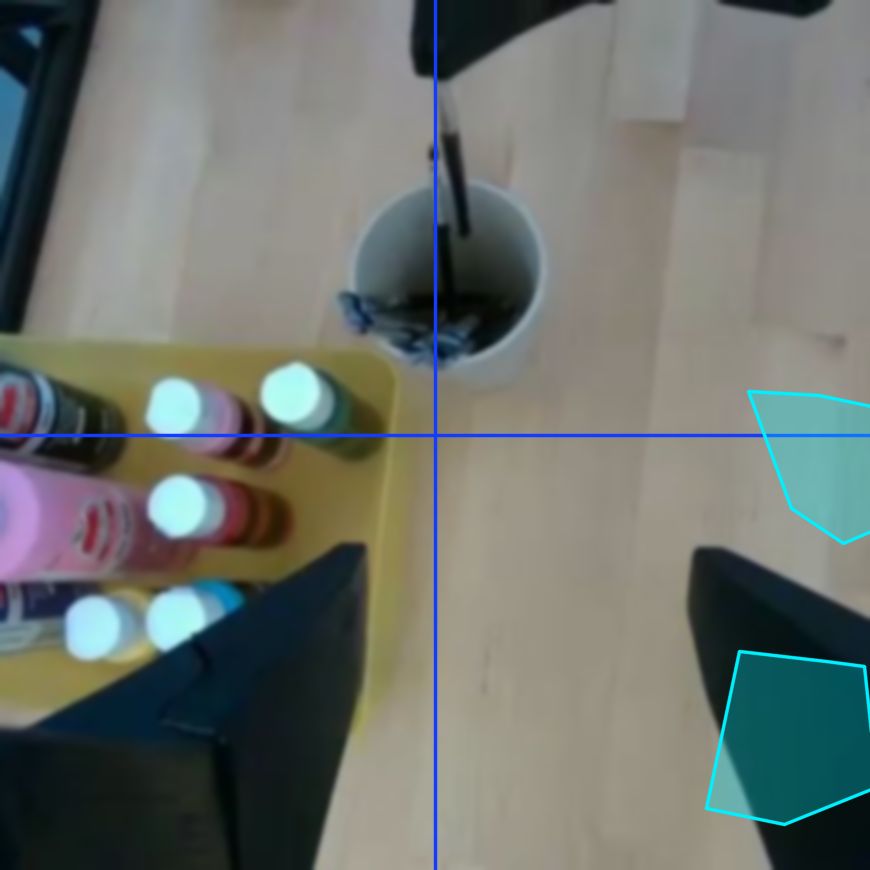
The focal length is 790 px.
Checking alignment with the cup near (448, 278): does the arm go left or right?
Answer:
left
